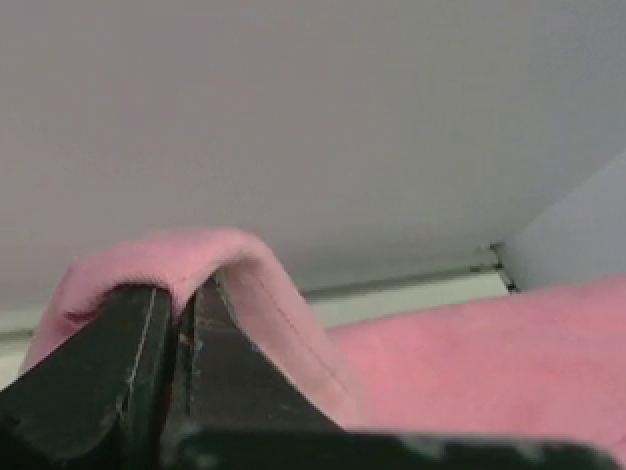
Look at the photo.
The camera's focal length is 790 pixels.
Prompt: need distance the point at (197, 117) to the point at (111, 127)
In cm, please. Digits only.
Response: 5.5

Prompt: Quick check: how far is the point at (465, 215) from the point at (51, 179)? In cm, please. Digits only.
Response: 50.1

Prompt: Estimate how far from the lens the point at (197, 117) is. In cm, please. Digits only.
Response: 47.3

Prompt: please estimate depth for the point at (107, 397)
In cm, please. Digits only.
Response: 8.1

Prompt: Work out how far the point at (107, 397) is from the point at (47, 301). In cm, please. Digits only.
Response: 56.5

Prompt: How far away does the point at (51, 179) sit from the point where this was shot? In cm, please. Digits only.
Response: 46.3

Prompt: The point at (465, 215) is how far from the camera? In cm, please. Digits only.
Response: 85.2

